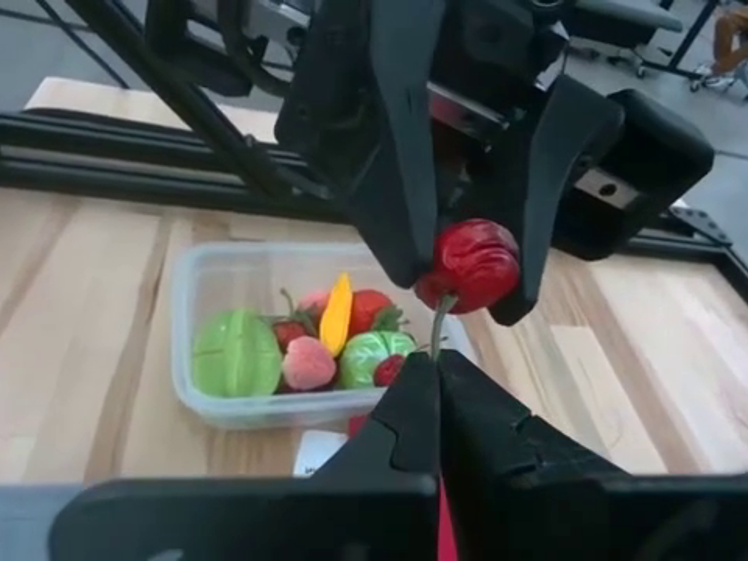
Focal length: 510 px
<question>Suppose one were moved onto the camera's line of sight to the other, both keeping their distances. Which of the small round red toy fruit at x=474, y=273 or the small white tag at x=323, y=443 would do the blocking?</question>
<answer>The small round red toy fruit.</answer>
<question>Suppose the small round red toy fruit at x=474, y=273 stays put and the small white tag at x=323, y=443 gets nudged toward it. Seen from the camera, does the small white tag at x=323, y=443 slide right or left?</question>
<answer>Right.</answer>
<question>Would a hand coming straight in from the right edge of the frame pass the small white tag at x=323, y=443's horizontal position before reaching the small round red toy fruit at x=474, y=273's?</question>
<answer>No.</answer>
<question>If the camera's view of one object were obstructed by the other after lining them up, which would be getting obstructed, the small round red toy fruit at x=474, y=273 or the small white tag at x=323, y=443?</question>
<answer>The small white tag.</answer>
